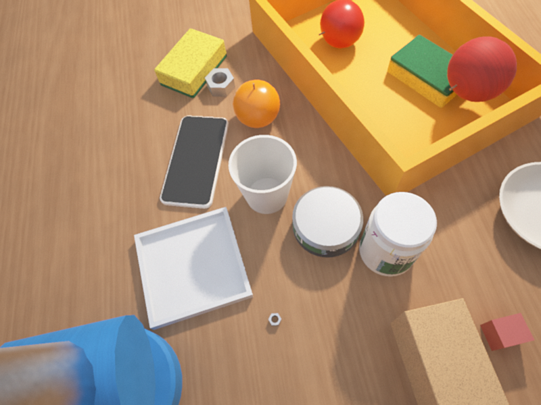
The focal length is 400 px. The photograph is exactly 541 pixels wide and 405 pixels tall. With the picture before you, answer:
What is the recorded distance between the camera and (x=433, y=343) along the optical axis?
1.238ft

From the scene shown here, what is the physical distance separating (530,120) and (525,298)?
25.6 centimetres

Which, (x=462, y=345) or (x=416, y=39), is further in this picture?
(x=416, y=39)

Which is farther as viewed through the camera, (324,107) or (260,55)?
(260,55)

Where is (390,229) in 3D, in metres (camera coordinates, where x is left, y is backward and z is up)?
(-0.120, -0.398, -0.027)

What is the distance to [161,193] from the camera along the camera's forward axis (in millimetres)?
537

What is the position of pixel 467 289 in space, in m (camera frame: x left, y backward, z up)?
(-0.229, -0.464, -0.102)

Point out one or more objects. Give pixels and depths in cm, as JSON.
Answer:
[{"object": "sponge", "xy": [191, 63], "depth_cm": 60.7}, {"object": "can", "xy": [326, 221], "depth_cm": 47.5}, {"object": "cup", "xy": [264, 171], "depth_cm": 53.2}, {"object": "tray", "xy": [191, 268], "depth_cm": 49.3}]

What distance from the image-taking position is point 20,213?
545 millimetres

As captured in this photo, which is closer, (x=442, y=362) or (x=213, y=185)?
(x=442, y=362)

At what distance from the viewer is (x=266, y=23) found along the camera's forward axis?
610mm

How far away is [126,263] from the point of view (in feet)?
1.653

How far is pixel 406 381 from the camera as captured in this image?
0.425 m

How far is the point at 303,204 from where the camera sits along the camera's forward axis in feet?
1.600

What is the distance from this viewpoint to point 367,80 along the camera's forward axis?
61.2cm

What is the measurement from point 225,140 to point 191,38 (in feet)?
0.612

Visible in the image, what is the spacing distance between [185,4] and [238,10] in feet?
0.327

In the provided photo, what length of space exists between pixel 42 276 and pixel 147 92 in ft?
1.023
